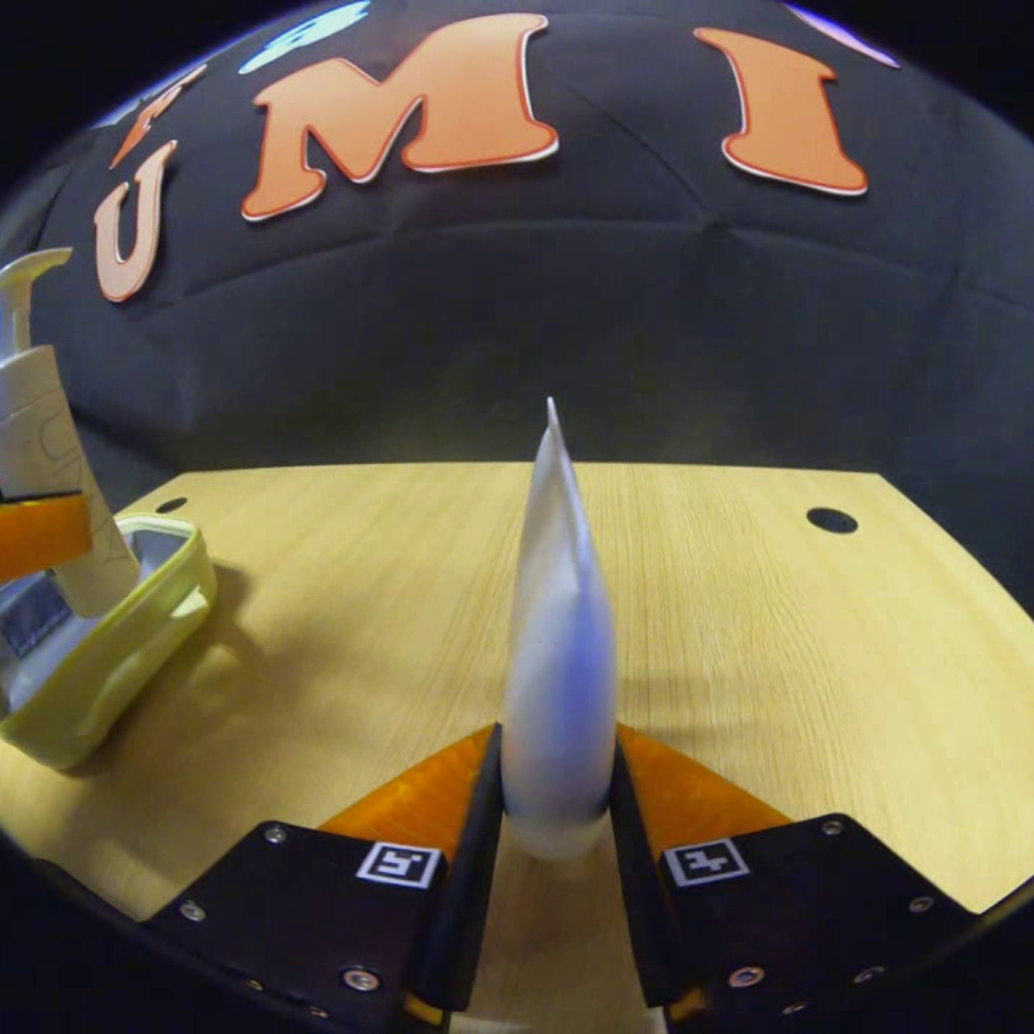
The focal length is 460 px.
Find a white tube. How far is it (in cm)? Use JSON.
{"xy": [563, 648], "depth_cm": 9.6}
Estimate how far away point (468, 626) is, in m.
0.289
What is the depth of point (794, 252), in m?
0.300
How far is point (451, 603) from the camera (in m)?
0.311
